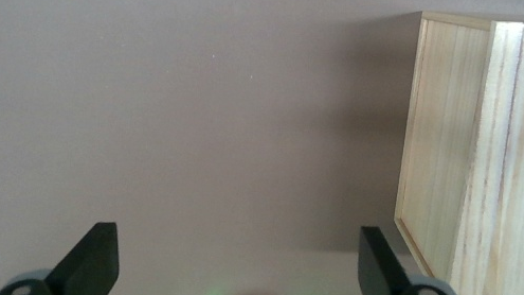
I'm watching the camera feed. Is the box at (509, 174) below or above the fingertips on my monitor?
The box at (509, 174) appears above the fingertips in the photo.

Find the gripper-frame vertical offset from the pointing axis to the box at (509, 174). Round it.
Shift 2in down.

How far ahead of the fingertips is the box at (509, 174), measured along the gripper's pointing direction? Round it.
11in more.

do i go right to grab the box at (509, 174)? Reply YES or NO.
YES

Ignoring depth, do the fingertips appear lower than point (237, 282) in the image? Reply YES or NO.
NO.

